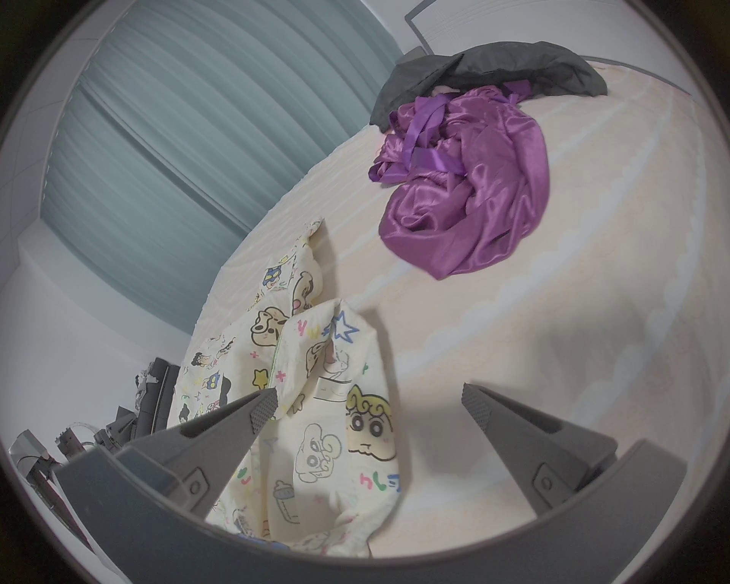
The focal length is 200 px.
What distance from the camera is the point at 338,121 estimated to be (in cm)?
103.7

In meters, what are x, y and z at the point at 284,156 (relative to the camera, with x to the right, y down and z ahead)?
(-0.530, -0.907, 1.100)

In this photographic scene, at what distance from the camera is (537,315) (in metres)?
0.086

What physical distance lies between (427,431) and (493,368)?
48 mm

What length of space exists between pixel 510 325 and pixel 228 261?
135.2 centimetres

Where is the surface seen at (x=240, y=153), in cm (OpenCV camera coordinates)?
(-82.3, -91.5, 100.1)

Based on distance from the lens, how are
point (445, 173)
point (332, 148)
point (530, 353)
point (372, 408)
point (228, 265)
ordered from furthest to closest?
point (332, 148) → point (228, 265) → point (445, 173) → point (372, 408) → point (530, 353)

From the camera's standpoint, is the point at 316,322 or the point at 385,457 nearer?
the point at 385,457

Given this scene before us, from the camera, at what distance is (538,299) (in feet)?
0.292

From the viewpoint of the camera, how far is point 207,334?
517 millimetres

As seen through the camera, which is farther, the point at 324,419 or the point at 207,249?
the point at 207,249

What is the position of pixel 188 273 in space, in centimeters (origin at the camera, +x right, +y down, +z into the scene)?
(-157.6, -16.4, 139.3)

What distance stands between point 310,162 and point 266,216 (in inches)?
20.66

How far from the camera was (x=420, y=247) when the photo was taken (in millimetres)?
133

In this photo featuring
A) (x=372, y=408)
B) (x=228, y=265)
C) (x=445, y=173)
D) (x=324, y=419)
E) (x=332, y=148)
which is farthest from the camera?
(x=332, y=148)

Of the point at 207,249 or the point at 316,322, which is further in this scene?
the point at 207,249

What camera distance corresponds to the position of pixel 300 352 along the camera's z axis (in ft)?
0.450

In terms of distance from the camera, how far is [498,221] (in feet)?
0.375

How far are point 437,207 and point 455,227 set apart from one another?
0.024m

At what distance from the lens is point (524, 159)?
117 mm

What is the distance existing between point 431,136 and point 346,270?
19.0 cm

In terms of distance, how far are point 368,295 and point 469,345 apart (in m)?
0.095

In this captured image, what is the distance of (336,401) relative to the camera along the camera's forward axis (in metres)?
0.134
